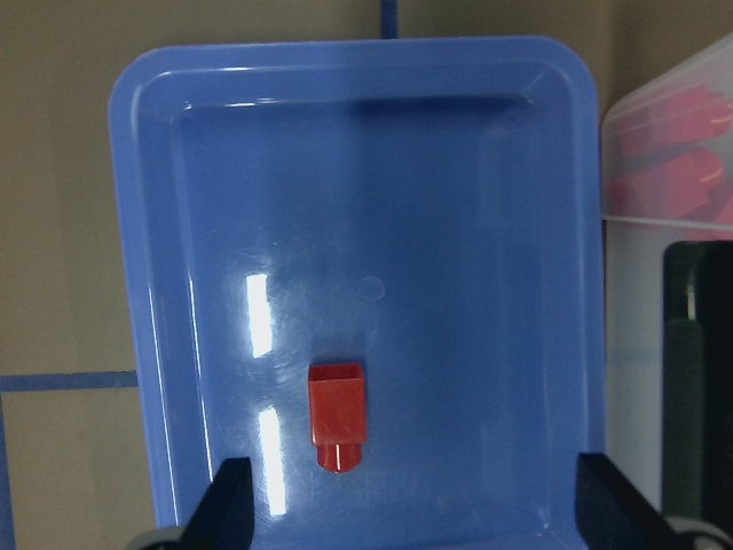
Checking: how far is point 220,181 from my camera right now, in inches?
12.1 inches
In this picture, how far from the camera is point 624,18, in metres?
0.321 metres
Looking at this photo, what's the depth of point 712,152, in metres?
0.228 metres
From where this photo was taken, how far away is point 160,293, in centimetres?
29.1 centimetres
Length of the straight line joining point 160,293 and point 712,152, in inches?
10.9 inches
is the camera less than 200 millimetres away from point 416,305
no
